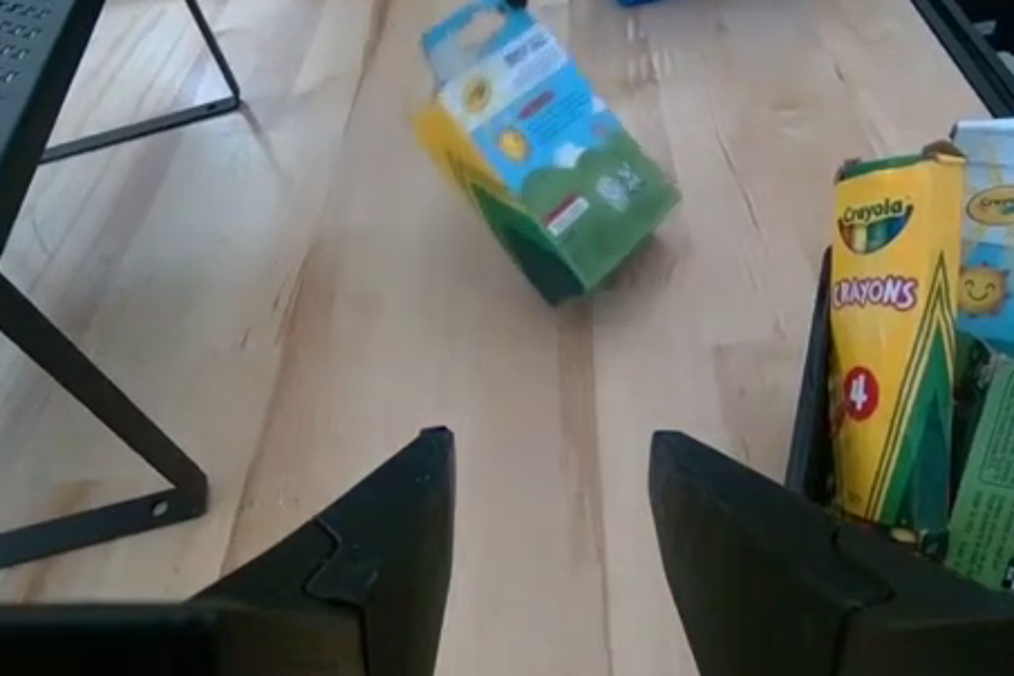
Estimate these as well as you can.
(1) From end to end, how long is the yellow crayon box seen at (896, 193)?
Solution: ~9.7cm
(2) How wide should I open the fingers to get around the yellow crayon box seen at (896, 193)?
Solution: ~3.2cm
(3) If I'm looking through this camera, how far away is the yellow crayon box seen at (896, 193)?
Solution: ~19.0cm
